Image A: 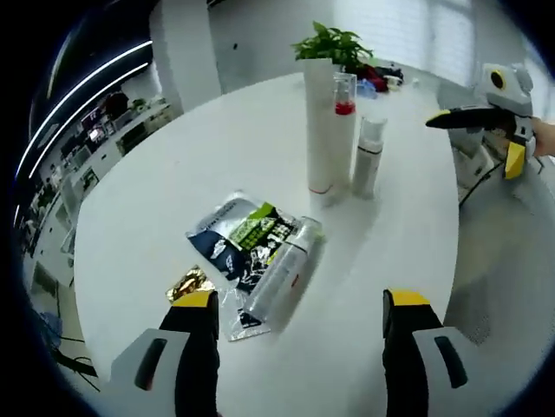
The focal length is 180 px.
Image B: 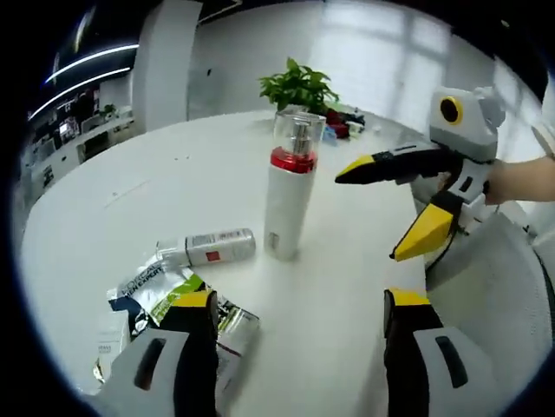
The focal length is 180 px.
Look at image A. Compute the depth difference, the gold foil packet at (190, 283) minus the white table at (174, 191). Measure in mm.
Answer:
-123 mm
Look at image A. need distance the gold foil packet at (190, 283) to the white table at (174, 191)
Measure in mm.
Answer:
215 mm
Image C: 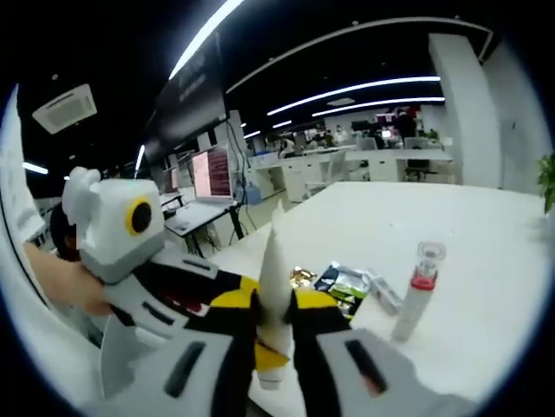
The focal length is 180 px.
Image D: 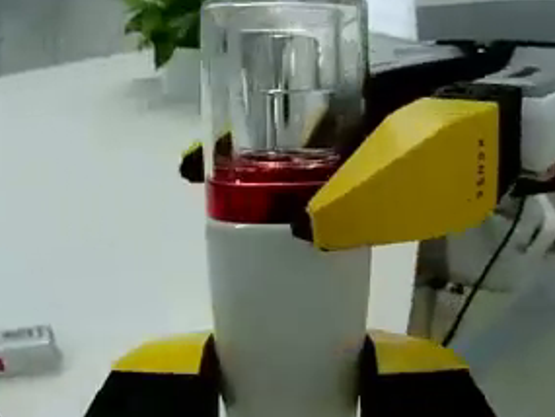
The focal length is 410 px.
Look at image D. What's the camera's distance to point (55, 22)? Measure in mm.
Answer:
2472 mm
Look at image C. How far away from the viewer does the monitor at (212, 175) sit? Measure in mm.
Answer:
752 mm
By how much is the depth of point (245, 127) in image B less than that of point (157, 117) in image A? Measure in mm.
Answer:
1590 mm
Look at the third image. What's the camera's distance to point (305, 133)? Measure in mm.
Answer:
5439 mm
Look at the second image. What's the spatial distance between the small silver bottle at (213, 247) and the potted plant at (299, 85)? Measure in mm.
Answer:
860 mm
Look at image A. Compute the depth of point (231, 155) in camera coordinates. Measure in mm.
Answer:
373 mm
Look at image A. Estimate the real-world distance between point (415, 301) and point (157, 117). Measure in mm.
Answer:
3968 mm
